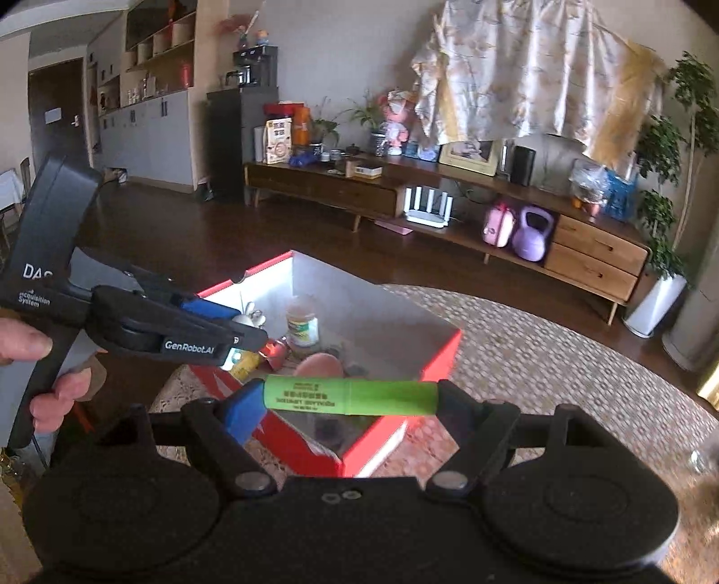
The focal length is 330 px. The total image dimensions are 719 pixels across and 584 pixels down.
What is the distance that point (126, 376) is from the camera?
109.9 cm

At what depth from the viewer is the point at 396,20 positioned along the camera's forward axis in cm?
145.2

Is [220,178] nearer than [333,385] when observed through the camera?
No

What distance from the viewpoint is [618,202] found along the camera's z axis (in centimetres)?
132.0

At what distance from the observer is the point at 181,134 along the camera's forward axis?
2386 millimetres

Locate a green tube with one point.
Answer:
(351, 396)

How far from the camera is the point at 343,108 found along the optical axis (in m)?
1.97

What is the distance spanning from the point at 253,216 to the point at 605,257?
2173 millimetres

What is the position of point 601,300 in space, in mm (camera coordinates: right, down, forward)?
(1413, -35, 1533)

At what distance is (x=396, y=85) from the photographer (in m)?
1.69

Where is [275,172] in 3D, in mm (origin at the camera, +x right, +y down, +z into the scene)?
(-518, -898, 2073)

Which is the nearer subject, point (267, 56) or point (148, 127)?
point (267, 56)

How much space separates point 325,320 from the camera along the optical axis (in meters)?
0.51

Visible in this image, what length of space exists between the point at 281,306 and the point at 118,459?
19.02 inches

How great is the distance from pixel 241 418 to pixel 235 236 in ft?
6.82

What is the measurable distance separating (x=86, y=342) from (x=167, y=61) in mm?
3694

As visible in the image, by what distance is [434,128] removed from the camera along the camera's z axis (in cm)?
161.7

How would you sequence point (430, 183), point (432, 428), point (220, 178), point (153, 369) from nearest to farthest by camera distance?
point (432, 428) < point (153, 369) < point (430, 183) < point (220, 178)
